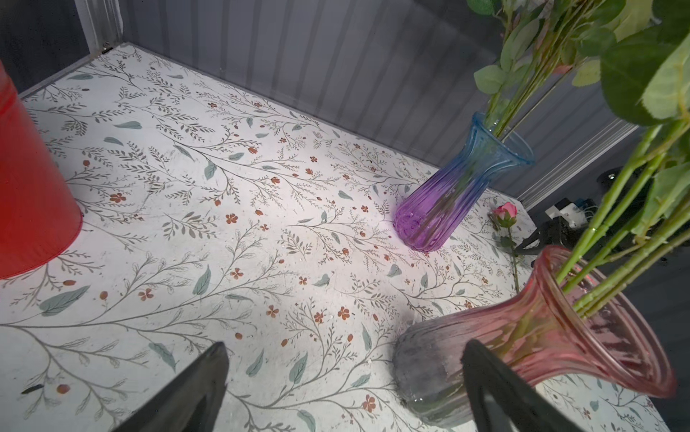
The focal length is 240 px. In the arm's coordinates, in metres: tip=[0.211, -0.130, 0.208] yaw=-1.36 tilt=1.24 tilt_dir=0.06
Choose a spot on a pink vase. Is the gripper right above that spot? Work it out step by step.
Pink vase: at (530, 329)
Where the gripper would land: (260, 416)
Error right in the image ≈ 0.173 m
Error up in the image ≈ 0.041 m
Image right, in the arm's axes = (cos(yaw), sin(yaw)) = (cos(-1.36), sin(-1.36)) = (0.209, -0.978)
Image up, in the arm's axes = (-sin(yaw), cos(yaw)) = (0.978, 0.209)
Move = error right × image right + error up × image up = 0.173 × (0.209, -0.978) + 0.041 × (0.978, 0.209) = (0.076, -0.161) m
Target = tip + move = (0.211, -0.130) + (0.076, -0.161) = (0.287, -0.291) m
Distance to move = √(0.076² + (-0.161)²) = 0.178 m
Lined up (within 0.02 m)? 0.178 ≥ 0.02, so no
